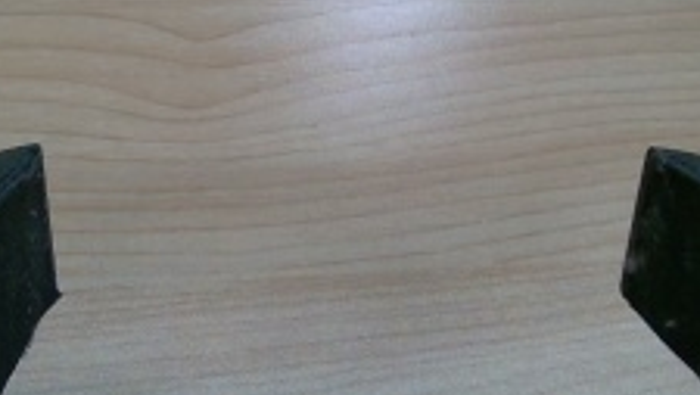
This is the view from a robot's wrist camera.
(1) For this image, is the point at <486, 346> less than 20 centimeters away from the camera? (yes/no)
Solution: Yes
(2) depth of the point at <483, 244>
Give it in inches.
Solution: Approximately 6.4 inches.
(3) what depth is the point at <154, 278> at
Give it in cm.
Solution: Somewhere near 14.7 centimeters.
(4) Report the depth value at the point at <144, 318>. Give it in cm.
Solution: Roughly 14.1 centimeters.
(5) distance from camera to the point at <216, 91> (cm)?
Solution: Depth: 18.3 centimeters.
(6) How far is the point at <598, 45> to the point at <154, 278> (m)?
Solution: Best guess: 0.150 meters.
